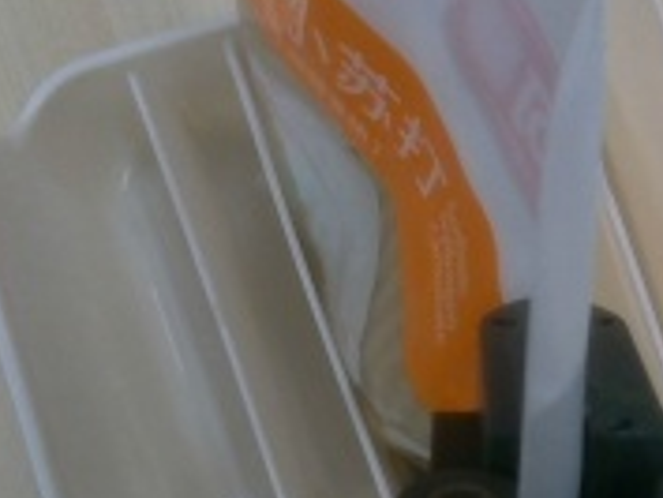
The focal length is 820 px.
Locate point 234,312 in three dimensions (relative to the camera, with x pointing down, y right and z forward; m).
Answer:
(0.020, -0.029, 0.263)

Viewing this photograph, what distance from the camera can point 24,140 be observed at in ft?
0.726

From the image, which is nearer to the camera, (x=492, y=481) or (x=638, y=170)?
(x=492, y=481)

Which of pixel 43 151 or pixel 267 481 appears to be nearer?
pixel 43 151

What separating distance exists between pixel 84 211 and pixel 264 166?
0.183 feet

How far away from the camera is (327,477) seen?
0.839ft

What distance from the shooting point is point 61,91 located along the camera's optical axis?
22.0 cm

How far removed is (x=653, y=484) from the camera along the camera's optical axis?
73 mm

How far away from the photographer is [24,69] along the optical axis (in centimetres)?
27.3

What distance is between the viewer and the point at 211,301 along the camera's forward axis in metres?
0.263

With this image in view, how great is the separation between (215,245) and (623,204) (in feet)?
0.434

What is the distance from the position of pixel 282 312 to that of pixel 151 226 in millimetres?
48

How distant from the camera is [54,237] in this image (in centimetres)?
22.9

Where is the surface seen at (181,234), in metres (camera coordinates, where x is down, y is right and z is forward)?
(-0.004, -0.045, 0.266)

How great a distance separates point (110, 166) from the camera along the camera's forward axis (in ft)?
0.877

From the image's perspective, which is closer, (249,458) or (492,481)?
(492,481)

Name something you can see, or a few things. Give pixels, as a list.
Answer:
- pouch (466,106)

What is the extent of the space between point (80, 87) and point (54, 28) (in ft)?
0.198
